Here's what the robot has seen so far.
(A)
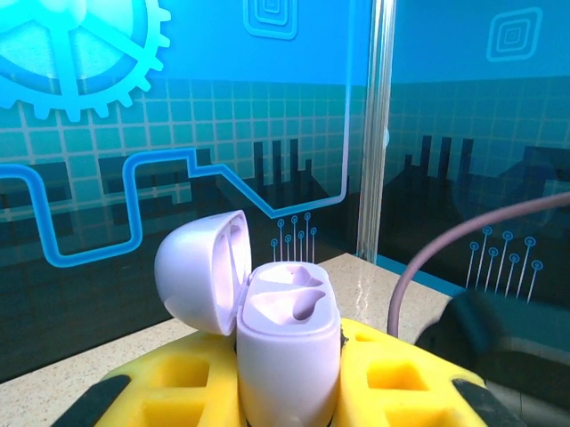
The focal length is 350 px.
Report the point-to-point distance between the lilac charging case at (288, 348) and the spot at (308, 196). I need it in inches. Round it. 28
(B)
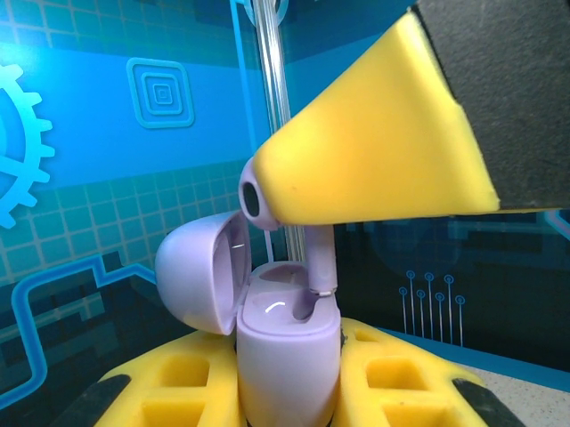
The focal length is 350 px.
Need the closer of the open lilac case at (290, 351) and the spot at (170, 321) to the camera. open lilac case at (290, 351)
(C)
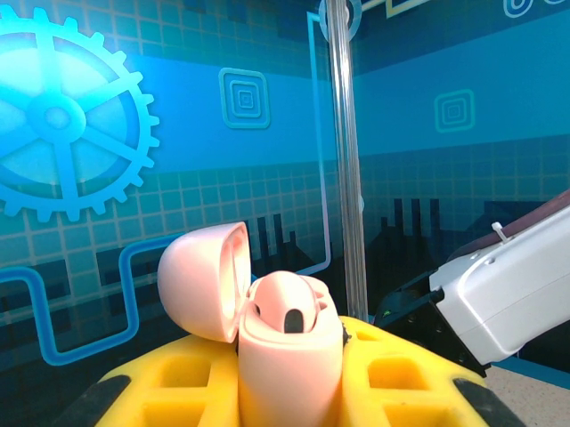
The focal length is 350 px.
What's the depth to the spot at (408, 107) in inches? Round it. 29
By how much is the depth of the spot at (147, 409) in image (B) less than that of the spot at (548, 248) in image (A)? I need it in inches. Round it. 21
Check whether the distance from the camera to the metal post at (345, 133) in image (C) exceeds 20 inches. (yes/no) Yes.
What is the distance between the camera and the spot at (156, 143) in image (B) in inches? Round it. 23
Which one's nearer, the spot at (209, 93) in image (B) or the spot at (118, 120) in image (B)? spot at (118, 120) in image (B)
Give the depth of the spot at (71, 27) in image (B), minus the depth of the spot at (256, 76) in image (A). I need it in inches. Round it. -5
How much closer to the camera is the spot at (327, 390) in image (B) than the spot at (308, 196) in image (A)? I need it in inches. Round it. 27
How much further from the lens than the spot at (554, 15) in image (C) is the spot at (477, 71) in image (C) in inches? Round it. 4
